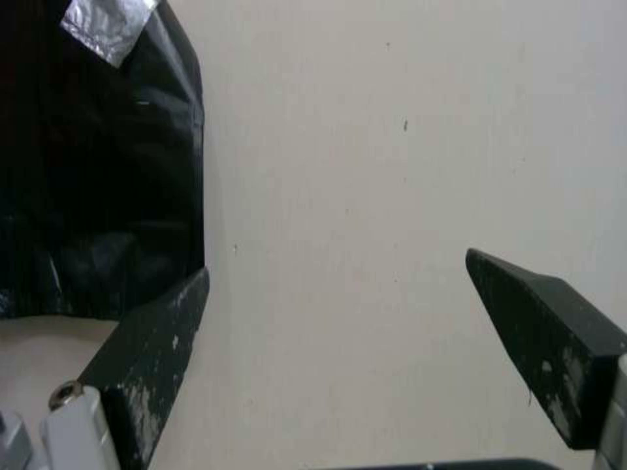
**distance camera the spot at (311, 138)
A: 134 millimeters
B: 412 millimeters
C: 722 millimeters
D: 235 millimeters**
B

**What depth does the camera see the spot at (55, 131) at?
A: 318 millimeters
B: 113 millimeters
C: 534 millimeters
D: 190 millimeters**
A

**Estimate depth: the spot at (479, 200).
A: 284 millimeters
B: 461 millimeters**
B

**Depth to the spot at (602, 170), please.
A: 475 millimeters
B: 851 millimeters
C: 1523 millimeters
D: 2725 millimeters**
A

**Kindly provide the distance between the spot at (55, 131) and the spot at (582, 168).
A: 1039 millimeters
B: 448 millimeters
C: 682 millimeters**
C

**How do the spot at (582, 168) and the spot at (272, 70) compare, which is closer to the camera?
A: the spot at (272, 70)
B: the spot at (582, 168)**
A

